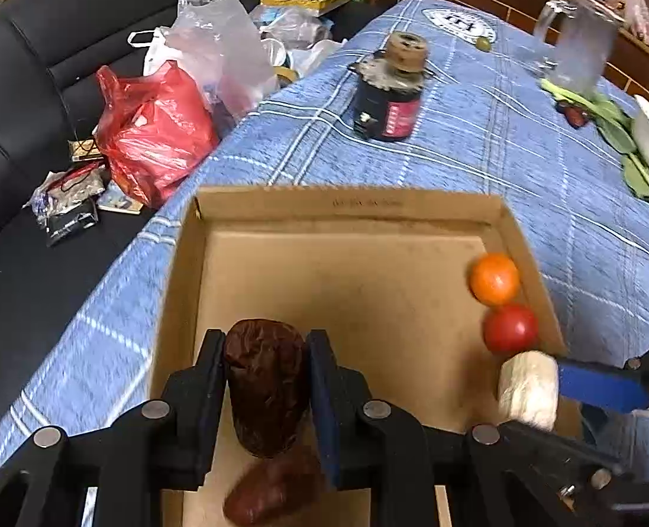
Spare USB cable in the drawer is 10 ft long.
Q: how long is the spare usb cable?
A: 10 ft
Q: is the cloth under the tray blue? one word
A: Yes
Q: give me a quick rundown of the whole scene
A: A black gripper is holding a brown, wrinkled date over a shallow cardboard tray on a blue plaid cloth. Inside the tray are another date-like item, a small orange fruit, a red tomato-like one and a pale cut piece that looks like banana. Around it are a dark jar with a cork-like top, a glass pitcher, green leaves, and plastic bags on a black seat.
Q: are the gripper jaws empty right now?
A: No, they're holding something.
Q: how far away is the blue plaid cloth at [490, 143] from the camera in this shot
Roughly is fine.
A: approx. 31 centimetres
